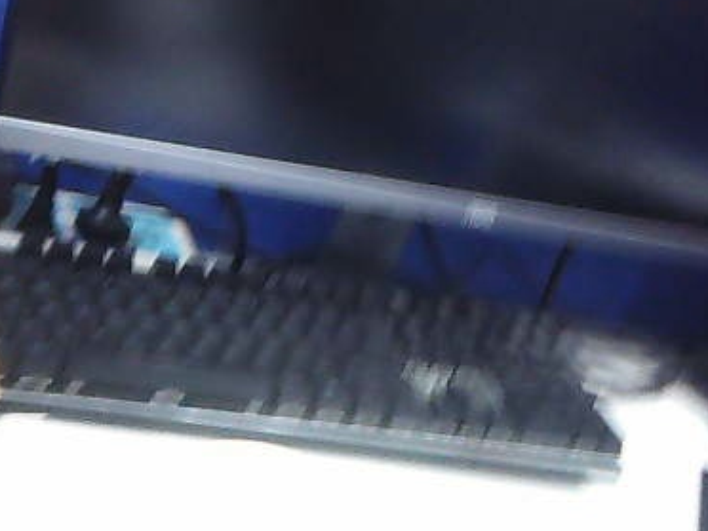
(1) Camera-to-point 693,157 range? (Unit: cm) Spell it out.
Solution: Sixty-four centimetres.
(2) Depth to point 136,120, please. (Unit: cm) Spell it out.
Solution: Forty-four centimetres.
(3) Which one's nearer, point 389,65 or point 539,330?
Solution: Point 389,65.
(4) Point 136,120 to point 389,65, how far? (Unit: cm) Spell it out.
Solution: Fifteen centimetres.
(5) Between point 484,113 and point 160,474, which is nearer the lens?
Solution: Point 160,474.
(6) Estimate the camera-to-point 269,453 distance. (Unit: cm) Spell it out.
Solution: Forty-nine centimetres.
